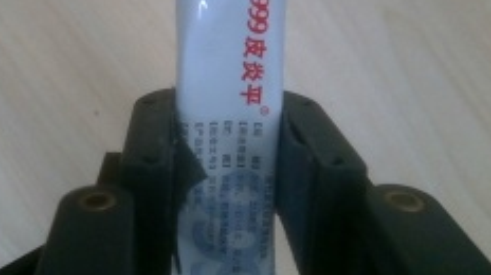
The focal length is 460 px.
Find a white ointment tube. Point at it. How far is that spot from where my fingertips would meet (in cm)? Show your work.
Where the fingertips would meet: pixel (215, 122), depth ≈ 11.2 cm
White ointment tube: pixel (229, 64), depth ≈ 8.5 cm
Ahead = object depth - fingertip depth = 8.5 - 11.2 = -2.7 cm
Right of the fingertips ≈ 0.1 cm
Down from the fingertips ≈ -1.2 cm
Distance = sqrt(ahead^2 + right^2 + down^2) = sqrt((-2.7)^2 + 0.1^2 + (-1.2)^2) = 3.0 cm
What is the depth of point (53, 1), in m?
0.20
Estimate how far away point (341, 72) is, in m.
0.21
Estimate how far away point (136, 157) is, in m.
0.08
